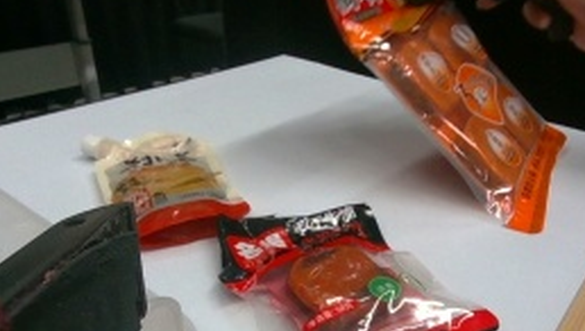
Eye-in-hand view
What's the range from the camera to the point at (286, 96), in millimeters?
About 598 millimetres.
i need the depth for the point at (372, 121)
Give it in millimeters.
About 527 millimetres.
Guess how far the point at (148, 60) is from the lens. Give it in millimeters.
About 2547 millimetres.
State how much farther from the camera the point at (357, 175) is than the point at (230, 261). Give it in millimeters.
About 130 millimetres.
